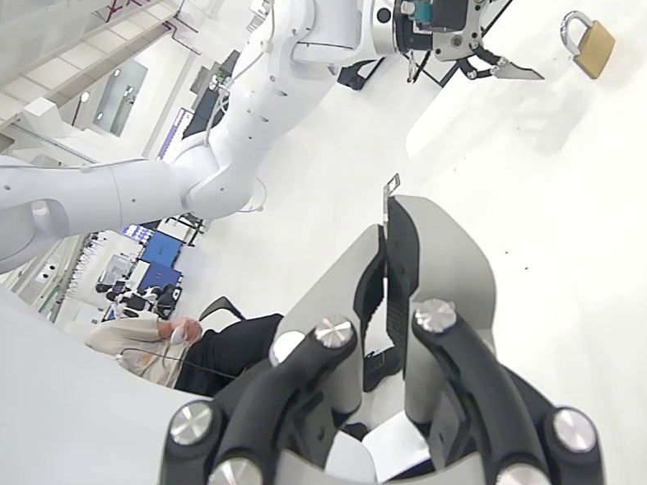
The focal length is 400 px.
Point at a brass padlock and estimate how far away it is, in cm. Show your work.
Pixel: (593, 53)
Edge pixels: (572, 55), (601, 24)
Span in pixels = √((601 − 572)² + (55 − 24)²) = 42 px
Actual span ≈ 4.2 cm
Distance from the camera = focal length × actual span / span in pixels = 400 × 4.2 / 42 = 40.0 cm
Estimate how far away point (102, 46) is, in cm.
494.9
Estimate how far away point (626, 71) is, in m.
0.352
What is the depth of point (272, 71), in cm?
43.6
